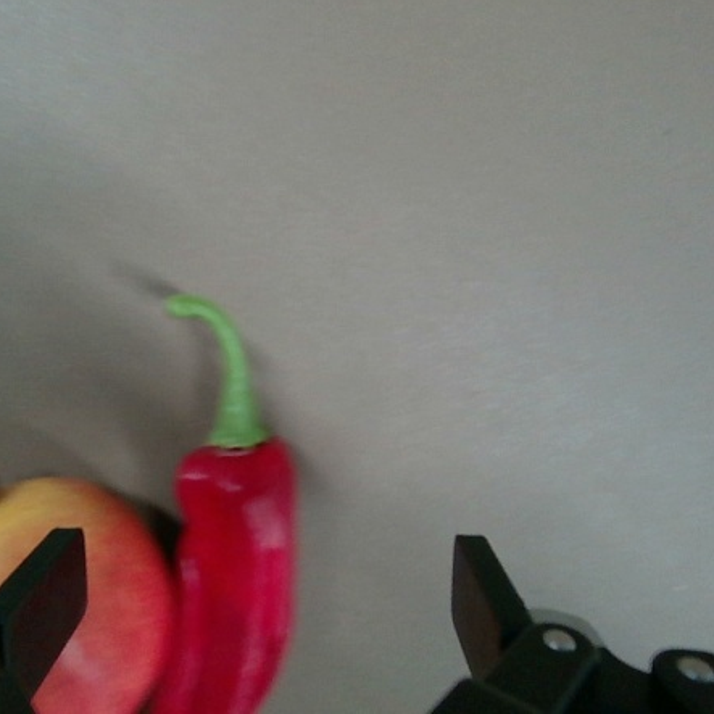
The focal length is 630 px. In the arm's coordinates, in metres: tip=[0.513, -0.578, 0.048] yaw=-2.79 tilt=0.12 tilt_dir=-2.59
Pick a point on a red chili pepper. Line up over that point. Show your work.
Red chili pepper: pixel (231, 569)
Spot straight below the gripper: (268, 549)
Offset right in the image ≈ -0.010 m
Offset up in the image ≈ -0.005 m
Image right, in the arm's axes = (cos(yaw), sin(yaw)) = (cos(-2.79), sin(-2.79)) = (-0.939, -0.344)
Image up, in the arm's axes = (-sin(yaw), cos(yaw)) = (0.344, -0.939)
Move = offset right × image right + offset up × image up = -0.010 × (-0.939, -0.344) + (-0.005) × (0.344, -0.939) = (0.008, 0.008) m
Target = tip + move = (0.513, -0.578) + (0.008, 0.008) = (0.521, -0.570) m
Length of the move = √(0.008² + 0.008²) = 0.011 m
Lined up before the move (within 0.02 m)? 0.011 < 0.02, so yes
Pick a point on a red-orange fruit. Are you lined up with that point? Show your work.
Red-orange fruit: pixel (118, 605)
Spot straight below the gripper: (268, 549)
Offset right in the image ≈ -0.038 m
Offset up in the image ≈ -0.006 m
Image right, in the arm's axes = (cos(yaw), sin(yaw)) = (cos(-2.79), sin(-2.79)) = (-0.939, -0.344)
Image up, in the arm's axes = (-sin(yaw), cos(yaw)) = (0.344, -0.939)
Move = offset right × image right + offset up × image up = -0.038 × (-0.939, -0.344) + (-0.006) × (0.344, -0.939) = (0.034, 0.019) m
Target = tip + move = (0.513, -0.578) + (0.034, 0.019) = (0.547, -0.559) m
Length of the move = √(0.034² + 0.019²) = 0.039 m
Lined up (within 0.02 m)? 0.039 ≥ 0.02, so no
